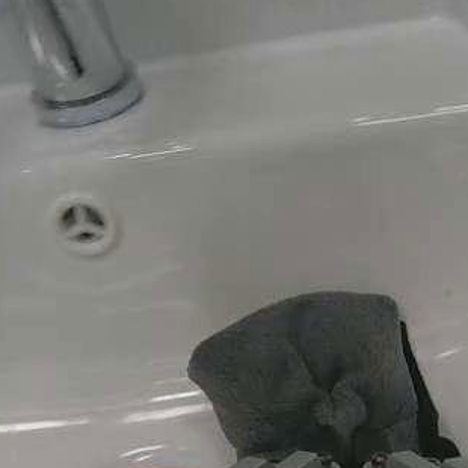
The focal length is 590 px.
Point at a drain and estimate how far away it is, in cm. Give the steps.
Pixel: (85, 225)
Opposite edges: (53, 225), (117, 225)
Apparent size = 117 - 53 = 64 px
True size: about 2.6 cm
Distance = focal length * true size / apparent size = 590 * 2.6 / 64 = 24.0 cm
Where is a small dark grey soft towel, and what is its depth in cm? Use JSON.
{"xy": [307, 373], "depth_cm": 22.2}
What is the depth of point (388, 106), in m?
0.238
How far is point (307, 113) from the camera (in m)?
0.241
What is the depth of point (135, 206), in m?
0.237
